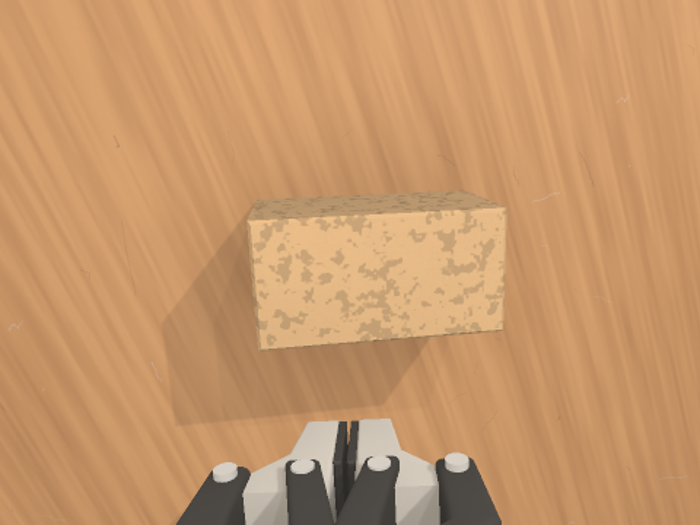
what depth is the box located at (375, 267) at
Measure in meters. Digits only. 0.132
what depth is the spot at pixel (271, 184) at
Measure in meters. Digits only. 0.161
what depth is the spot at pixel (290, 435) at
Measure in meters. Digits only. 0.181
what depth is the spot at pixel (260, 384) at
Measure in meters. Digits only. 0.176
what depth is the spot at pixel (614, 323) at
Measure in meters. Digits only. 0.183
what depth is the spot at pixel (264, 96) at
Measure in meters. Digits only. 0.155
